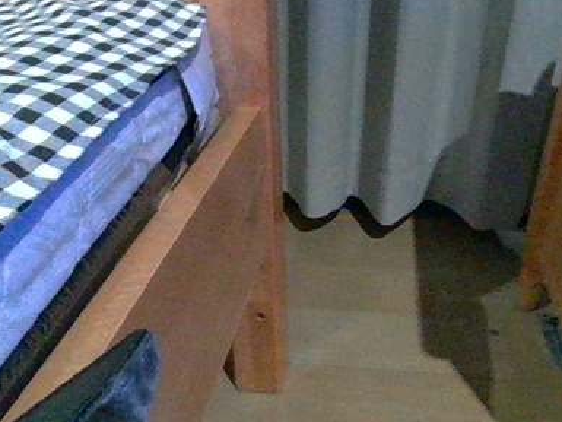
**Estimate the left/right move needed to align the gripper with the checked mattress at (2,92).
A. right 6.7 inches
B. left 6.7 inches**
B

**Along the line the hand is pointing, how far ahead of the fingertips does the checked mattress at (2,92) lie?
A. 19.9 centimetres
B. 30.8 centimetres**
A

